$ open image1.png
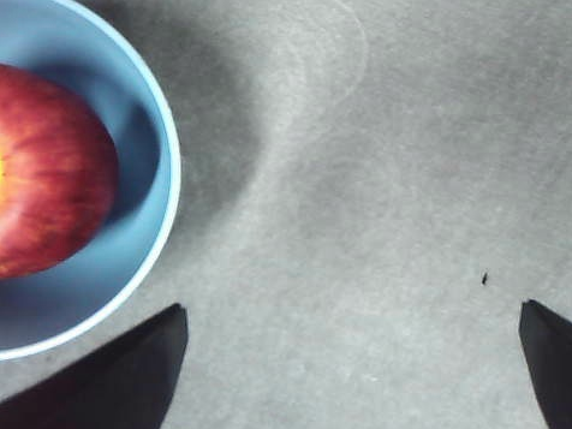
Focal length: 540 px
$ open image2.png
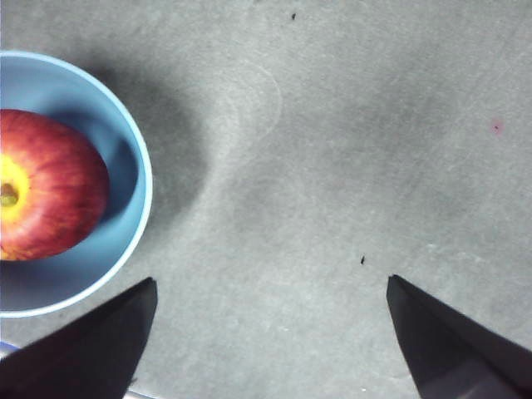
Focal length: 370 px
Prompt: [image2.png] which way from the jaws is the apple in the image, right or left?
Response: left

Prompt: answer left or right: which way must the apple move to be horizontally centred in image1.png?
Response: right

